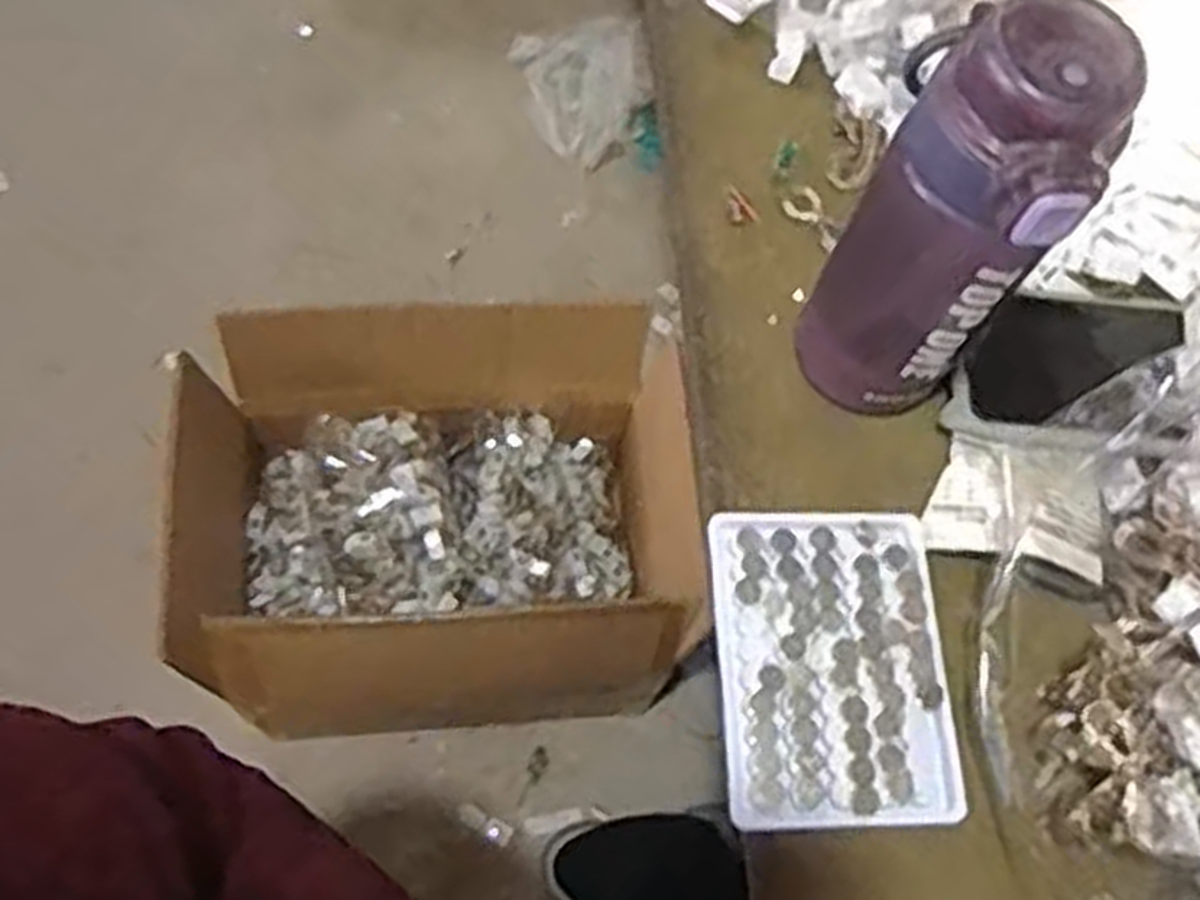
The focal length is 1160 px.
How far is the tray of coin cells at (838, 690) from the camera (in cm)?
48.5
